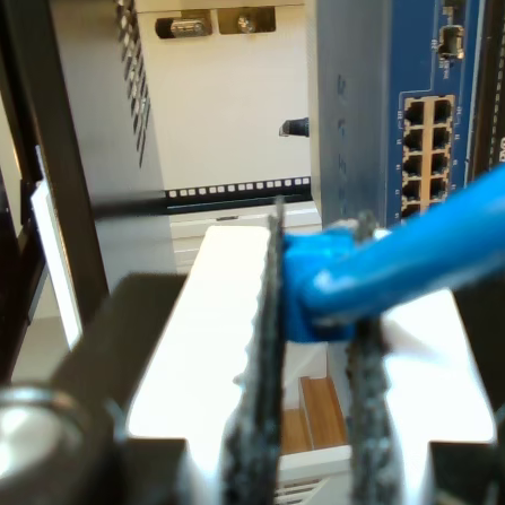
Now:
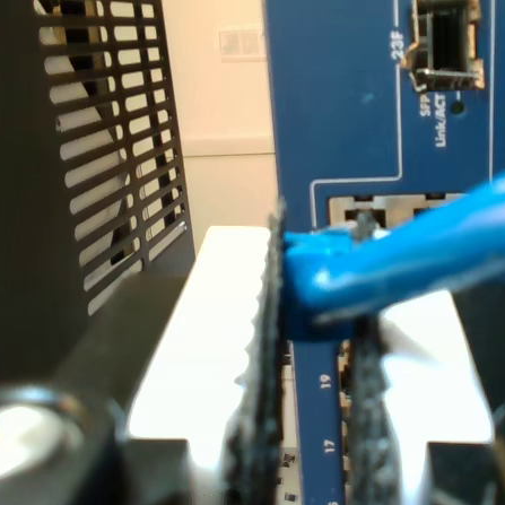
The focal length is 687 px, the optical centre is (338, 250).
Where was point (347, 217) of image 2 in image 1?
[410, 105]
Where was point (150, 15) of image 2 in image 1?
out of view
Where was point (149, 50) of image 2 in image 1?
out of view
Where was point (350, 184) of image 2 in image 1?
[413, 93]
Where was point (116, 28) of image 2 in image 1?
out of view
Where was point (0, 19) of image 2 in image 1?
out of view
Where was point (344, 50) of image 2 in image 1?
[415, 46]
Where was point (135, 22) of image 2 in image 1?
out of view
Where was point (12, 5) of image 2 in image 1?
out of view
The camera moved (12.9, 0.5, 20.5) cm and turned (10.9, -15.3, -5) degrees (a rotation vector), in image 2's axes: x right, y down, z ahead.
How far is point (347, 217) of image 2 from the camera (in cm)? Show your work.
Same point in image 1: (410, 105)
Lens distortion: small
With the camera's turn undone = (410, 105) rotated by (-10.9, 15.3, 5) degrees = (610, 249)
Disparity in x = 610 - 347 = 263 px
Pixels from centre = 610 - 338 = 272 px
Depth = (focal length · move right - pixels from centre · move ahead) / disparity = (687 · 12.9 - 272 · 20.5) / 263 = (8862.3 - 5576) / 263 = 3286.3 / 263 = 12.5 cm
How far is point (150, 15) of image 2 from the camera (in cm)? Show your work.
Same point in image 1: out of view, so can't triangulate
Depth by eye ≈ 48.7 cm
